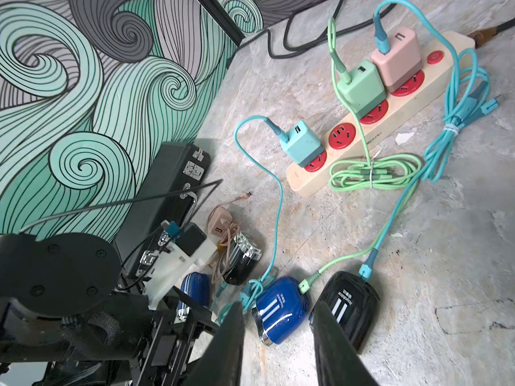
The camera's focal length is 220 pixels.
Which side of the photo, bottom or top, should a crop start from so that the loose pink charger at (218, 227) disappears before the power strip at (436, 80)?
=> bottom
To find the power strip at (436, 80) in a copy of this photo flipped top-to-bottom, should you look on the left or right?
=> right
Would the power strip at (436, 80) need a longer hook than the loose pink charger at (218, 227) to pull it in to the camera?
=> no
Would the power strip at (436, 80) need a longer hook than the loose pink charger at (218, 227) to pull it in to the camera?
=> no
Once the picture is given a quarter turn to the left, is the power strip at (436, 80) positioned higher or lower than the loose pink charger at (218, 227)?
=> higher
